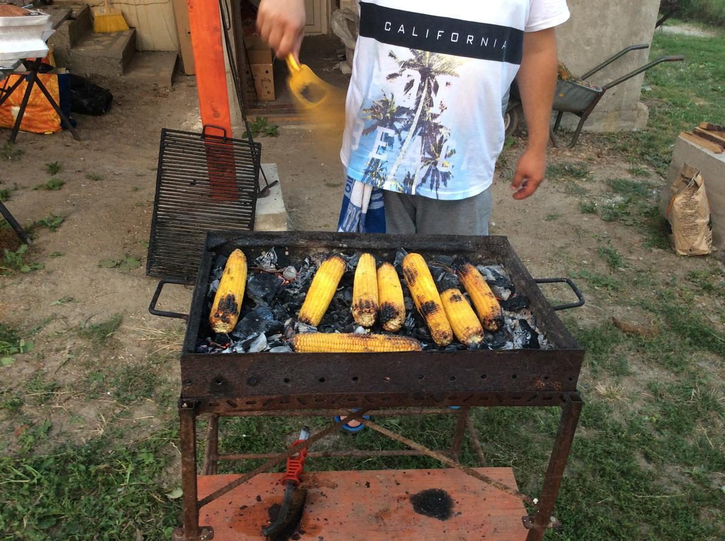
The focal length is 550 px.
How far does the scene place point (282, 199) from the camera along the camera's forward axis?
4.66m

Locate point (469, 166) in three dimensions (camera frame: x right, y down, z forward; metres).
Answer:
(0.47, -0.46, 2.42)

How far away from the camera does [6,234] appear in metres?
4.49

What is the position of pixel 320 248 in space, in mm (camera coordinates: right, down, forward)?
(-175, -93, 2326)

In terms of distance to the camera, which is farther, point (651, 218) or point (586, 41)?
point (586, 41)

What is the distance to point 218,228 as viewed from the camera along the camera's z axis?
4.26 m

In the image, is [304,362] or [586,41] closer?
[304,362]

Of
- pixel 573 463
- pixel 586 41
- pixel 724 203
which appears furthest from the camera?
pixel 586 41

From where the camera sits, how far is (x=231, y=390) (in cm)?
160

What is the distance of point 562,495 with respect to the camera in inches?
112

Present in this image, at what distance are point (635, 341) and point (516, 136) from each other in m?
4.19

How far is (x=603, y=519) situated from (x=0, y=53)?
17.3ft

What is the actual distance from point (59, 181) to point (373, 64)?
435 centimetres

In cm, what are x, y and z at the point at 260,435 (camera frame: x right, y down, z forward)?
(-57, 92, 308)

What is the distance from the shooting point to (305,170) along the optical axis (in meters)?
6.24

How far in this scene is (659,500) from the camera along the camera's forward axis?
9.38ft

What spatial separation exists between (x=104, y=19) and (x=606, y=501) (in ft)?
30.0

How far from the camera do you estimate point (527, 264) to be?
4832 millimetres

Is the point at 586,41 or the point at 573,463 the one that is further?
the point at 586,41

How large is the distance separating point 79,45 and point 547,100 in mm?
7642

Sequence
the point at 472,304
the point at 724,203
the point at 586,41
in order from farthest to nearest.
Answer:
the point at 586,41 > the point at 724,203 > the point at 472,304

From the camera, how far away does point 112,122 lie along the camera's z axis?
696cm

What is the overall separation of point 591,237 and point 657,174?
218 cm
